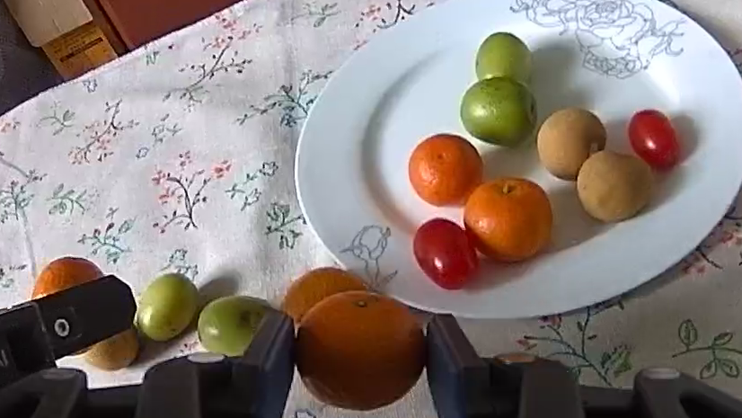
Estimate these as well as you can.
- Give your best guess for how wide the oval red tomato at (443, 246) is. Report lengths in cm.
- It's about 2.6 centimetres across.
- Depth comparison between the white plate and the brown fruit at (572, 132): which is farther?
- The white plate, I'd say.
